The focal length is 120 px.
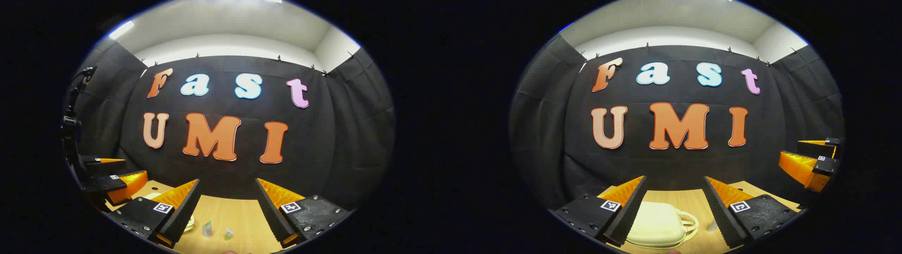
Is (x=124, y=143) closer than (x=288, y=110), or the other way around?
(x=288, y=110)

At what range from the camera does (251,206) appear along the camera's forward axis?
657mm

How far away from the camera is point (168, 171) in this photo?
709 mm

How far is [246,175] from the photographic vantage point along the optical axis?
0.641m

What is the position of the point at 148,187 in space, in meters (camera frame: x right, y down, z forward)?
(-0.629, 0.460, 0.730)

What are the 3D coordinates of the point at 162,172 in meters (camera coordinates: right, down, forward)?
(-0.443, 0.286, 0.718)

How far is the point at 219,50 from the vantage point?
0.775 metres

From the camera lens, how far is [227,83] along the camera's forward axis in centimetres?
67.5

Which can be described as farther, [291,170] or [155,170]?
[155,170]

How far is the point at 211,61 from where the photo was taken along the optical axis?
71.8 centimetres

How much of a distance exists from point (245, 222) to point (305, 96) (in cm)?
97.3

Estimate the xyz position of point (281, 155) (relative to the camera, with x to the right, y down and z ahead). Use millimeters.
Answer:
(333, 112, 614)

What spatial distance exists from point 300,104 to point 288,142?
29.9 centimetres

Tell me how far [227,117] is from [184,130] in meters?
0.279

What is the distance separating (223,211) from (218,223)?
132 mm

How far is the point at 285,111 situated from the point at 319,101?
13.40 inches

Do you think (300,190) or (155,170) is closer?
(300,190)

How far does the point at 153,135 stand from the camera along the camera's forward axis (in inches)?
28.63

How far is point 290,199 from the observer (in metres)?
0.082

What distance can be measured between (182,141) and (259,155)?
1.528 feet

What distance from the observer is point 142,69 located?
75.7cm
